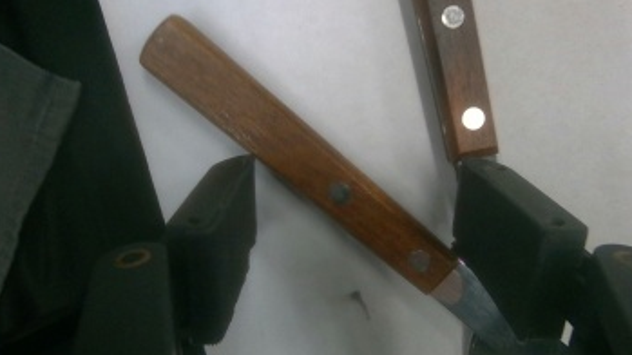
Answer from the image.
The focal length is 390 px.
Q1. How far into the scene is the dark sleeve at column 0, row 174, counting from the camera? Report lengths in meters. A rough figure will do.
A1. Roughly 0.16 meters from the viewpoint.

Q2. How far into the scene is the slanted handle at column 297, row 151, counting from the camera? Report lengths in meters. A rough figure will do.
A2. Roughly 0.10 meters from the viewpoint.

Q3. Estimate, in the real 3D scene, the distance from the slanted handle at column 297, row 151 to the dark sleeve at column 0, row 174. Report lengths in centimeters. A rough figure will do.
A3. About 13 centimeters apart.

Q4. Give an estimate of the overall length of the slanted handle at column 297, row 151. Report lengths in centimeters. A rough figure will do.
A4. I'd guess 10 centimeters.

